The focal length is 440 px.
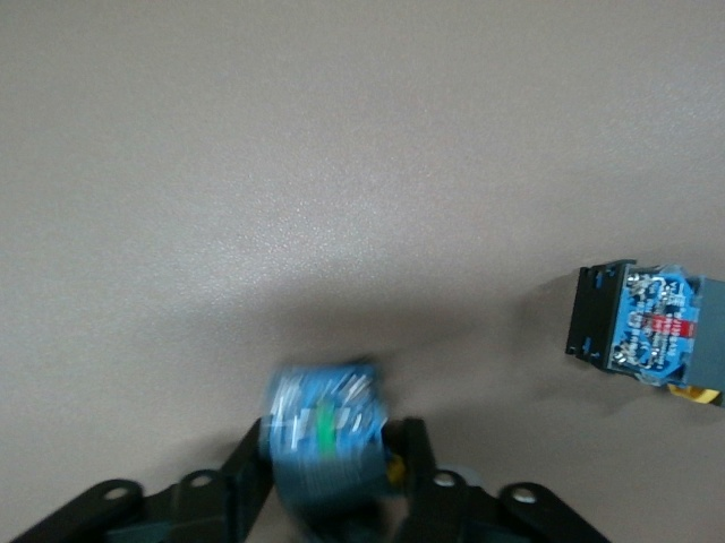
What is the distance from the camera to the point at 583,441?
15.8 centimetres

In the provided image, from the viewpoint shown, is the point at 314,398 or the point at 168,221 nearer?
the point at 314,398

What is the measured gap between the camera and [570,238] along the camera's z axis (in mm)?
159

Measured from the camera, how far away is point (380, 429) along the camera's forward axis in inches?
5.27

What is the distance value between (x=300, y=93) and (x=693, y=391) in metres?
0.17

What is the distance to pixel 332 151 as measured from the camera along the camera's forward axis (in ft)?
0.52

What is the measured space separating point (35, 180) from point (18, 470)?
102 mm

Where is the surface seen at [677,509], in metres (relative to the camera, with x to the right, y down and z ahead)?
(0.114, 0.085, 0.159)

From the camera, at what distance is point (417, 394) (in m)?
0.16

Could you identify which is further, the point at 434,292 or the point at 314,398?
the point at 434,292

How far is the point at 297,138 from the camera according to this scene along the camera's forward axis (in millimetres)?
157

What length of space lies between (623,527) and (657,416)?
0.138 feet

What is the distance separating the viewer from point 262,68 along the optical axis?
0.515 ft

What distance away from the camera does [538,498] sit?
10.5 cm

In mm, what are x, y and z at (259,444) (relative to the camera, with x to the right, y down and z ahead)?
(-34, 54, 140)

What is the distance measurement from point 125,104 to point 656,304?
19.0 cm

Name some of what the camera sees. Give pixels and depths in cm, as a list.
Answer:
- button [323,436]: 13.0 cm
